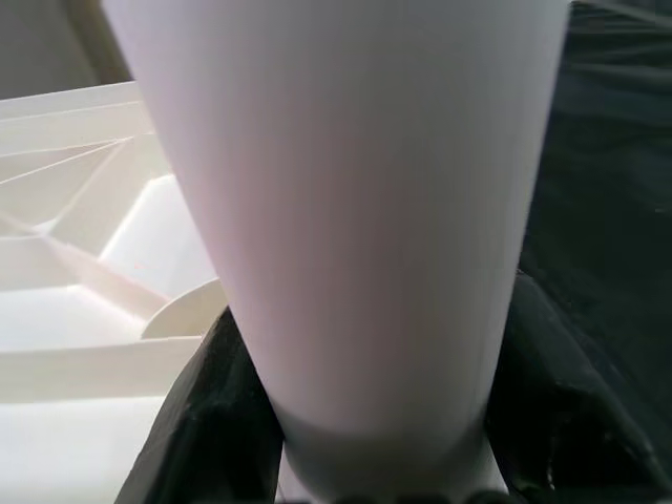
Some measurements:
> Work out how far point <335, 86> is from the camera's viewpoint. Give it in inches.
1.7 in.
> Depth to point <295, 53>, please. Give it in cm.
The depth is 4.1 cm.
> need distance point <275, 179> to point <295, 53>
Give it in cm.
It's about 1.4 cm.
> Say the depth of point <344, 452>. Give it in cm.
It's 6.1 cm away.
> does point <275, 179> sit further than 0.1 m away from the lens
No.
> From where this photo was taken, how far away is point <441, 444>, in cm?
Close to 6.0 cm.
